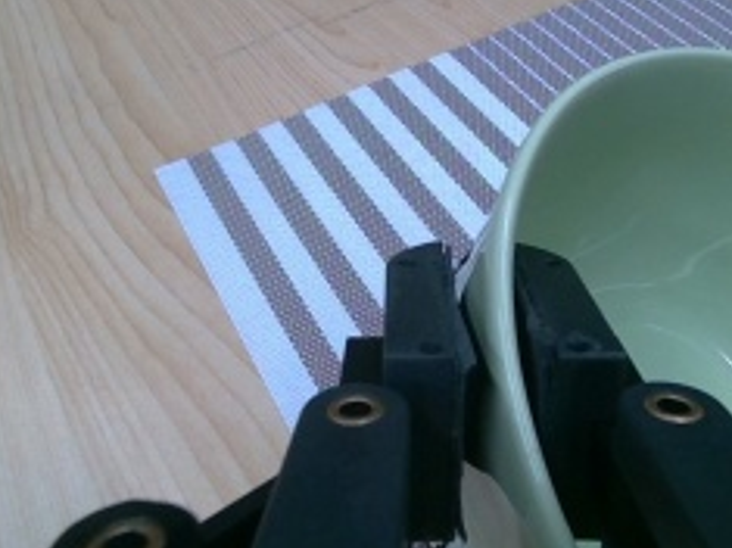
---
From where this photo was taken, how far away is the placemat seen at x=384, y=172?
289mm

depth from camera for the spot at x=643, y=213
155mm

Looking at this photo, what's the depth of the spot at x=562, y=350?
71mm

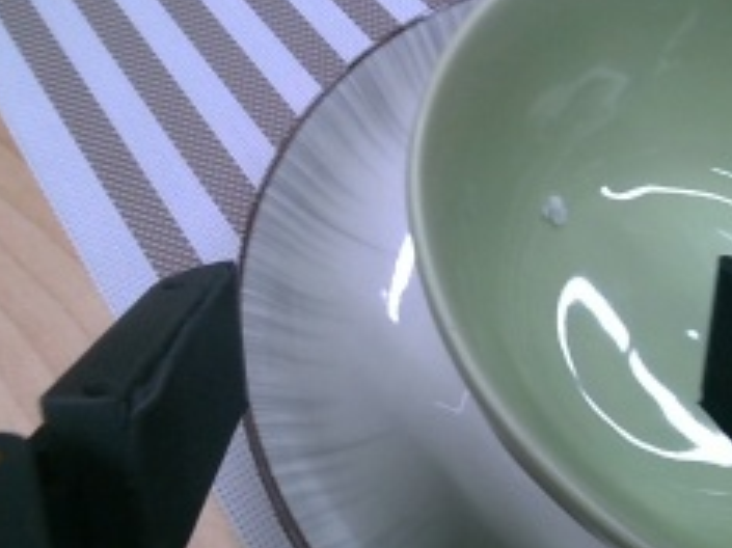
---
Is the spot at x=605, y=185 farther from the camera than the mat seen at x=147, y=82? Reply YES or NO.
NO

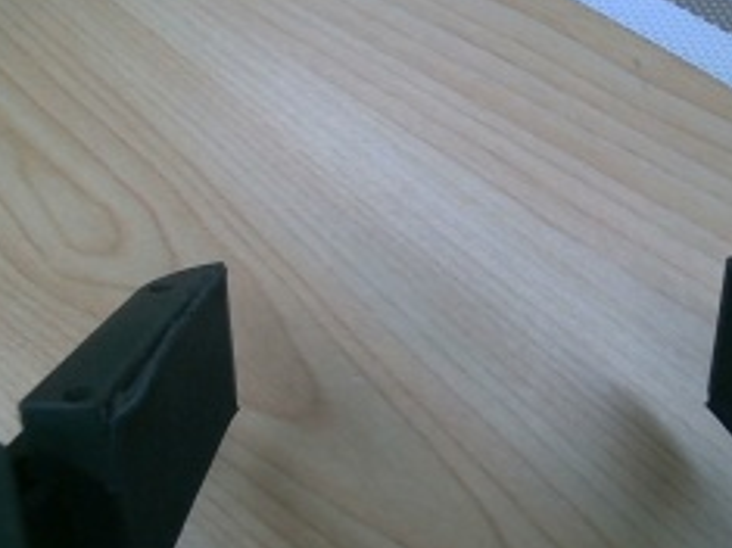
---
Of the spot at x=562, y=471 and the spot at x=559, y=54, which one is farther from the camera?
The spot at x=559, y=54

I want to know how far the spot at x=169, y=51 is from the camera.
154mm

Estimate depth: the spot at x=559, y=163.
136mm

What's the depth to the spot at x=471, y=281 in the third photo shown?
125mm

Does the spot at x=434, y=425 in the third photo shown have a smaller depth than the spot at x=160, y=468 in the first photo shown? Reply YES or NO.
YES

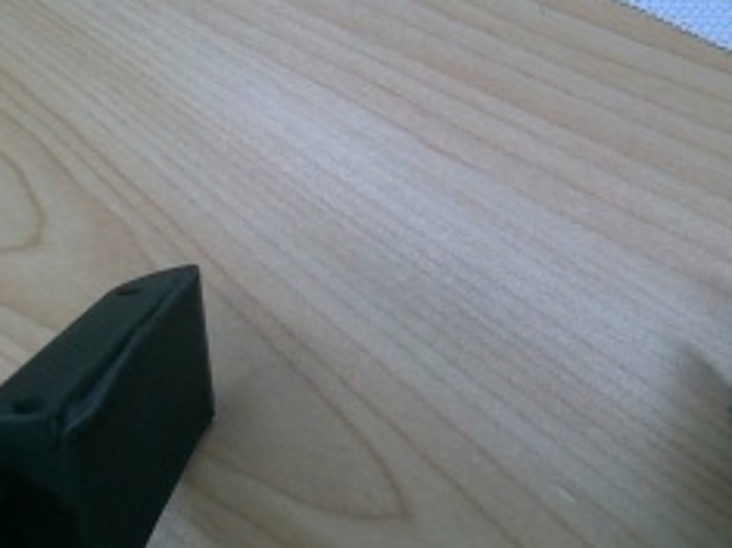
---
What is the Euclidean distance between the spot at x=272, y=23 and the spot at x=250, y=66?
13mm

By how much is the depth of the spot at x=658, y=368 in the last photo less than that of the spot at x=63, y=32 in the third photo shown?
53mm

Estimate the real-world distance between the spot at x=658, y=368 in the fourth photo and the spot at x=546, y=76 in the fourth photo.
62mm

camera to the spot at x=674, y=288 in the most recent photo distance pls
110mm

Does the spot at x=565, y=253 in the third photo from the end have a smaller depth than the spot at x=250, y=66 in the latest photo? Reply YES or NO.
NO

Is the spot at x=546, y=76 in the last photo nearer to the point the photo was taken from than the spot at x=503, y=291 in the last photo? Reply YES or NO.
NO

